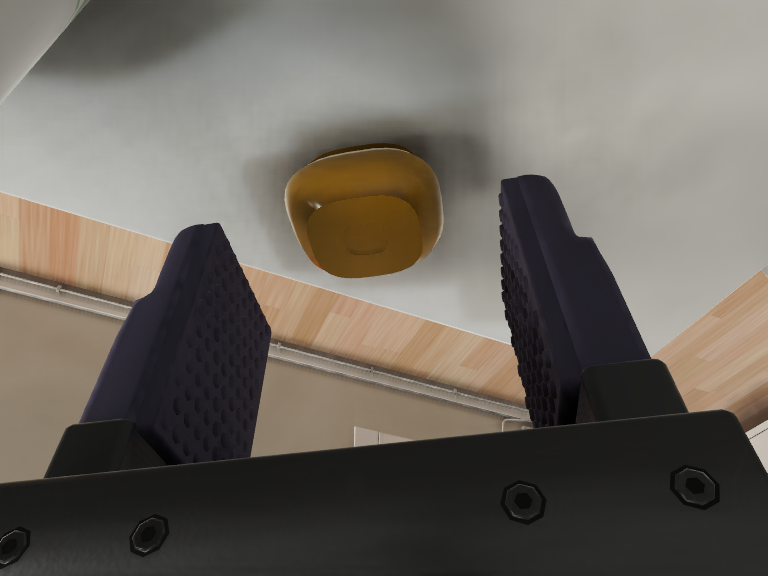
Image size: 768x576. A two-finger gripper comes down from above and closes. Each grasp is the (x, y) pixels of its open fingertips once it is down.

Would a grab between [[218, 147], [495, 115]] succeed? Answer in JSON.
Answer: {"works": false, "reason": "slips"}

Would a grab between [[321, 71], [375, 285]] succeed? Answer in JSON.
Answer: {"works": true}

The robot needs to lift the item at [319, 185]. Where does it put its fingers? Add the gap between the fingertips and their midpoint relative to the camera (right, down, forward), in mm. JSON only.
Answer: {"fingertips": [[253, 197], [477, 187]], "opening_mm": 58, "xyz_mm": [-5, -25, 141]}

